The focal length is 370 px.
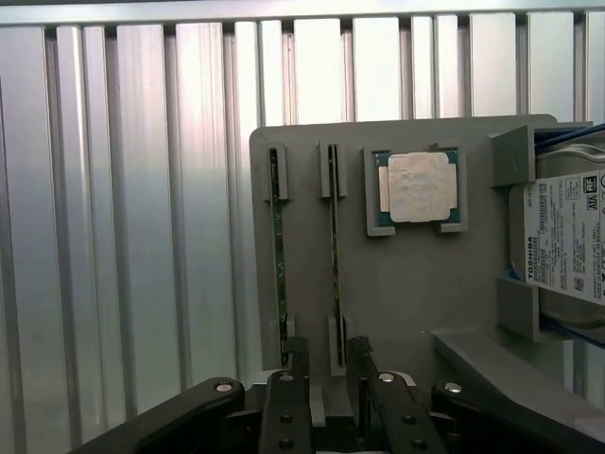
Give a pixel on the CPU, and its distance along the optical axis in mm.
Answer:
[417,187], 232 mm

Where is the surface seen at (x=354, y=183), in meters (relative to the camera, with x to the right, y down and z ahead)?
(0.034, -0.032, 0.242)

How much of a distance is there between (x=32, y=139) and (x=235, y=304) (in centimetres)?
17.7

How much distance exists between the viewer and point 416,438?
2.98 inches

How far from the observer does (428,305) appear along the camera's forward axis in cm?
24.8

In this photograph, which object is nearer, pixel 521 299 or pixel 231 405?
pixel 231 405

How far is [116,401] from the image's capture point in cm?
25.7

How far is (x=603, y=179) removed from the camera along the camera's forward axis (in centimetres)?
16.5

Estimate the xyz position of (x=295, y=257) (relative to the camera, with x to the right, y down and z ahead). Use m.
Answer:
(-0.004, 0.017, 0.245)

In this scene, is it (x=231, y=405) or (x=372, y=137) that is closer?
(x=231, y=405)

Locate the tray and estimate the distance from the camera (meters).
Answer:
(406,284), 0.247 meters

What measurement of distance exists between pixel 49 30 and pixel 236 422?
28.5 cm

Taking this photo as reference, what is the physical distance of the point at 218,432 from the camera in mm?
94

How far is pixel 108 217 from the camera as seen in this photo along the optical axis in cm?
25.2

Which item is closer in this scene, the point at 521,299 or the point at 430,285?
the point at 521,299

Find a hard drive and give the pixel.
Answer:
(568, 235)

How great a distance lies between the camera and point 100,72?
0.815 feet

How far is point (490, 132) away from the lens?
0.25 m

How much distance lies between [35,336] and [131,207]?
0.11 meters

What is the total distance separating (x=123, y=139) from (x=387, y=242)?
0.623 ft

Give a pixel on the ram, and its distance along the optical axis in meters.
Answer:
(333, 255), 0.239 meters
